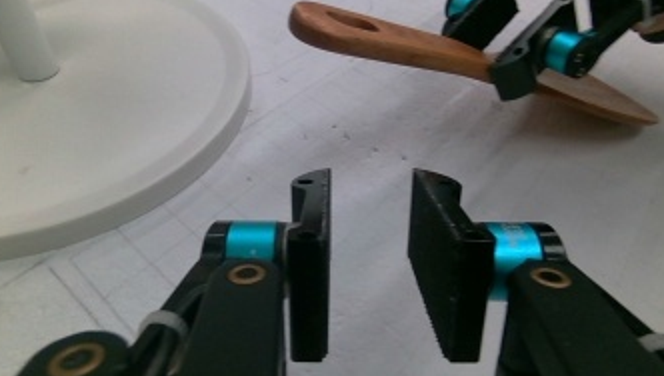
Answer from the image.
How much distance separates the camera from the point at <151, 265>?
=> Approx. 0.162 m.
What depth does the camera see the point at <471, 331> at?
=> Approx. 0.080 m.
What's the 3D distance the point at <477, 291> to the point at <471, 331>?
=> Approx. 0.009 m.
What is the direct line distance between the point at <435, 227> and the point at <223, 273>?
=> Approx. 0.043 m.
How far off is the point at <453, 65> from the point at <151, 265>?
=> Approx. 0.136 m.
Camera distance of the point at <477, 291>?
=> Approx. 0.077 m.
